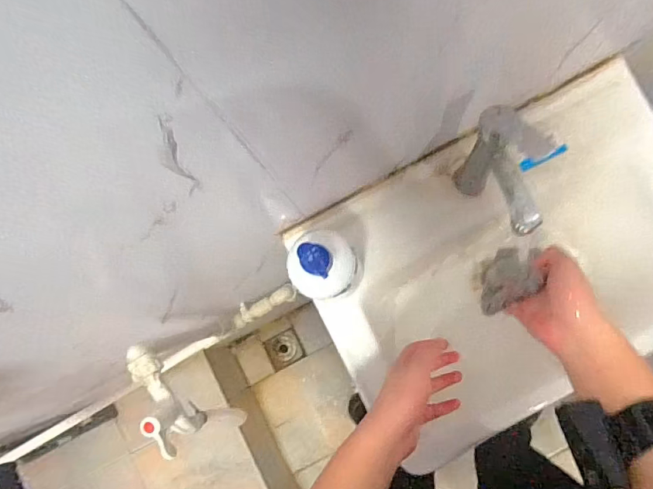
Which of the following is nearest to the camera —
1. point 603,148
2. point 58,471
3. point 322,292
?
point 322,292

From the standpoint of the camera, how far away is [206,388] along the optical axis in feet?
3.872

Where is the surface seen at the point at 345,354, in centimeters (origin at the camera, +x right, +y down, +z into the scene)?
(2.7, 14.3, 54.2)

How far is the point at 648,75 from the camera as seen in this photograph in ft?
1.862

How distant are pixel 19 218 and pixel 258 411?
890mm

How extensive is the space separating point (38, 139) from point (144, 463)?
0.877 m

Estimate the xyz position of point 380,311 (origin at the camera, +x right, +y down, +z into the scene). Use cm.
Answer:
(7.7, 9.3, 57.9)

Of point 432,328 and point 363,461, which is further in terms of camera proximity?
point 432,328

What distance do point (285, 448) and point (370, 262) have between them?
96.0 cm

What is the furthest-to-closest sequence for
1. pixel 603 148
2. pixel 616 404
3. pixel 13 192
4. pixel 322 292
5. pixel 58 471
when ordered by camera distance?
pixel 58 471, pixel 13 192, pixel 603 148, pixel 322 292, pixel 616 404

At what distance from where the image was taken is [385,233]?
0.570m

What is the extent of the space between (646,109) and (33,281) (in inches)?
37.04

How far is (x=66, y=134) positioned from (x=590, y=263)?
823 mm

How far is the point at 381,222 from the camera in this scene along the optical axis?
567 millimetres

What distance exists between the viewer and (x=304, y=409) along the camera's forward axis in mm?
1331

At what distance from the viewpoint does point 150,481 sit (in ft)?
3.793

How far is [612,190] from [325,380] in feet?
3.347

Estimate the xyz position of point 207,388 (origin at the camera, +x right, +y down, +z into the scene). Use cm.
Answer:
(-32.3, 40.0, 118.1)

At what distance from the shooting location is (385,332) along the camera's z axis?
22.83 inches

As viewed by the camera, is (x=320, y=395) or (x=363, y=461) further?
(x=320, y=395)

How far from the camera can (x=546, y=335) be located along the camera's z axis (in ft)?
1.410

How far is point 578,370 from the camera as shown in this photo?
375mm

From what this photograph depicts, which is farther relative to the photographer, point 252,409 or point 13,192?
point 252,409
